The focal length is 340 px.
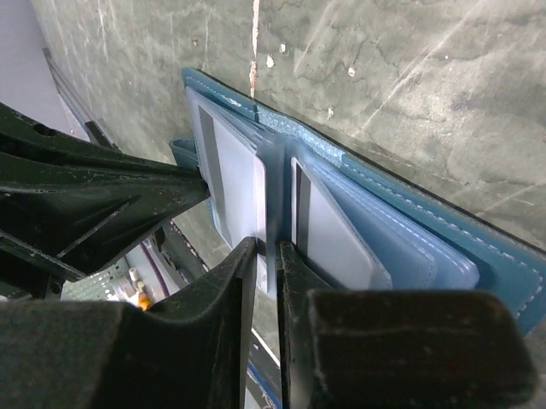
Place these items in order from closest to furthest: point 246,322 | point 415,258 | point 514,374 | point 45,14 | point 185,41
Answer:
point 514,374 → point 415,258 → point 246,322 → point 185,41 → point 45,14

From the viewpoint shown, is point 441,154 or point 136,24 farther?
point 136,24

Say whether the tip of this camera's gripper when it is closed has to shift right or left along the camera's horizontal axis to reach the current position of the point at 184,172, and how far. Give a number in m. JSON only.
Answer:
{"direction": "left", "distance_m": 0.047}

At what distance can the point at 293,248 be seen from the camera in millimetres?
136

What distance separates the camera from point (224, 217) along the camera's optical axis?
0.177 m

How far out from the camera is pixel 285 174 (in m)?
0.123

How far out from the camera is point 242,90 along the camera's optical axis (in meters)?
0.135

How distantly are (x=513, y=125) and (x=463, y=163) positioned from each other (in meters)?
0.013

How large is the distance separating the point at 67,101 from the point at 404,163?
1.969ft

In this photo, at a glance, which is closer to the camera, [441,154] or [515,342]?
[515,342]

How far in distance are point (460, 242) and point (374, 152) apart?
33 mm

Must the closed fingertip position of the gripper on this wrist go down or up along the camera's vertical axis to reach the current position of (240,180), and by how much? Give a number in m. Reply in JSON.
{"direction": "up", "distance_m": 0.026}

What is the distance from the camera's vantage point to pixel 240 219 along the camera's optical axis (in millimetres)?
156

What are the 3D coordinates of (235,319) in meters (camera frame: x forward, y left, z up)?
(0.086, 0.011, -0.030)

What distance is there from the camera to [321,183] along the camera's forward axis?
108 mm

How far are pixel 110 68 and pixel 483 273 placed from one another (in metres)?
0.301

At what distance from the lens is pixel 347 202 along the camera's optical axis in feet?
0.336

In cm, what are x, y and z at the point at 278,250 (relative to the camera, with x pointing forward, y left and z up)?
(12.7, 0.0, -1.8)

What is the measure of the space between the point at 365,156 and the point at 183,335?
0.073 meters

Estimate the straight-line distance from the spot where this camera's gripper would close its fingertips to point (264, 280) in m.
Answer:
0.026

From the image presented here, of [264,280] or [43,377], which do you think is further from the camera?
[264,280]

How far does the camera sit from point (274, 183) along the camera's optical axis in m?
0.123

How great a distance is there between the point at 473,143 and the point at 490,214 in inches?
0.67

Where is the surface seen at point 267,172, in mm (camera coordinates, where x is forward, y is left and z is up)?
(119, 4, 10)

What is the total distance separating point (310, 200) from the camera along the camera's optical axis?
4.56 inches

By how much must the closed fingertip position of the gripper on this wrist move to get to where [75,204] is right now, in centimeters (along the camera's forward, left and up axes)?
(0.8, 9.4, 1.6)

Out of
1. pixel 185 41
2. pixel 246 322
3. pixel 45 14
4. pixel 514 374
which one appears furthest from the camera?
pixel 45 14
